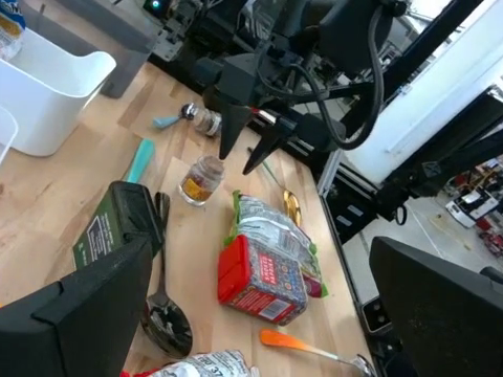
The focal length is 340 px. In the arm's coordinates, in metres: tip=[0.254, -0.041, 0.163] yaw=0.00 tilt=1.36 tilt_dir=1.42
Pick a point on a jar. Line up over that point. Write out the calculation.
Jar: at (198, 183)
Going straight down, the gripper lands: below the picture
Gap right in the picture ~ 0.043 m
Gap up in the picture ~ 0.267 m
Picture right, in the arm's axes = (cos(yaw), sin(yaw)) = (cos(0.00), sin(0.00)) = (1.000, 0.000)
Picture up, in the arm's axes = (-sin(yaw), cos(yaw)) = (0.000, 1.000)
Move = gap right * picture right + gap up * picture up = 0.043 * (1.000, 0.000) + 0.267 * (0.000, 1.000) = (0.043, 0.267) m
Target = tip + move = (0.254, -0.041) + (0.043, 0.267) = (0.297, 0.226) m
Length of the move = sqrt(0.043**2 + 0.267**2) = 0.270 m
Lined up before moving (within 0.02 m)? 0.270 >= 0.02, so no
